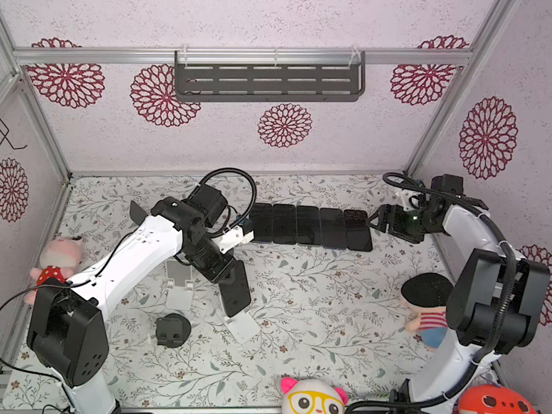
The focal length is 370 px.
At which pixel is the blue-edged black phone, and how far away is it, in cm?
(333, 226), 110.4 cm
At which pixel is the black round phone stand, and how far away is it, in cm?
(174, 330), 85.1 cm
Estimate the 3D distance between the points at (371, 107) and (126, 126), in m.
0.748
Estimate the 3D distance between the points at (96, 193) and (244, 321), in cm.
63.7
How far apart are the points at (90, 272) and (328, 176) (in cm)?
94.2
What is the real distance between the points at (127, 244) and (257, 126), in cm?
73.5
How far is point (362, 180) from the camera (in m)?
1.232
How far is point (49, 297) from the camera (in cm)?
45.7
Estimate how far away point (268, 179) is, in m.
1.235
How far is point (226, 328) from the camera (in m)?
0.893
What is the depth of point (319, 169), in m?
1.275
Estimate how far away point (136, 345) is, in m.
0.876
